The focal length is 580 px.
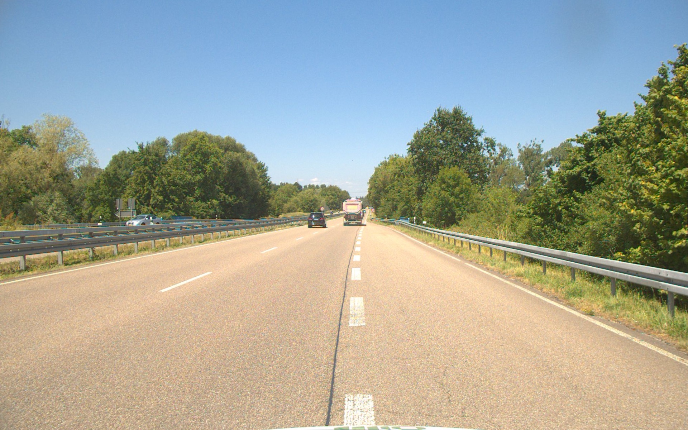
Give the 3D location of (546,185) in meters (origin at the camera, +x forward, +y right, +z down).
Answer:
(19.07, 6.48, -0.81)

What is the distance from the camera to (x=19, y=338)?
7.07 m

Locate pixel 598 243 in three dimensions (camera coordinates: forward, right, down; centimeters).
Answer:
(1456, 626, 76)

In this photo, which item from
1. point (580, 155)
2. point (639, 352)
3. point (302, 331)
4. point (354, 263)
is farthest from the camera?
point (580, 155)

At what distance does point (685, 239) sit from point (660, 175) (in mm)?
1629

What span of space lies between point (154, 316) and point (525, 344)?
17.3ft

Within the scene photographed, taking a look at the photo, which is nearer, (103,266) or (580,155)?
(103,266)

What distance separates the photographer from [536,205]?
65.3ft

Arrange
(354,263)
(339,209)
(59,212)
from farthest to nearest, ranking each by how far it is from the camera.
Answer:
(339,209) → (59,212) → (354,263)

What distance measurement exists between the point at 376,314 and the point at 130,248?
17894 millimetres

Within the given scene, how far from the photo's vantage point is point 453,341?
7.19 meters

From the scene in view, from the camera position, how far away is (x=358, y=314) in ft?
29.3

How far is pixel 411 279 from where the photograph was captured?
46.0 ft

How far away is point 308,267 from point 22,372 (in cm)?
1165

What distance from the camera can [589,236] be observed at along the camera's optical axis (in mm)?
14405

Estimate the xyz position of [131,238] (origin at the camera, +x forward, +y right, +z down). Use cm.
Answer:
(2228, -841, 98)

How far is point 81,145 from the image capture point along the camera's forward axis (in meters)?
55.5

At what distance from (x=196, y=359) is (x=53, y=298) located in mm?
5652

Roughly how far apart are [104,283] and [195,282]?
1.93 m

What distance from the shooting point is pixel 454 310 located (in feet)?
31.1

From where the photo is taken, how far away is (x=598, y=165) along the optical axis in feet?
51.1

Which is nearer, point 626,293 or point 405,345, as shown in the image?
point 405,345

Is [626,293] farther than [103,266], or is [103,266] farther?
[103,266]
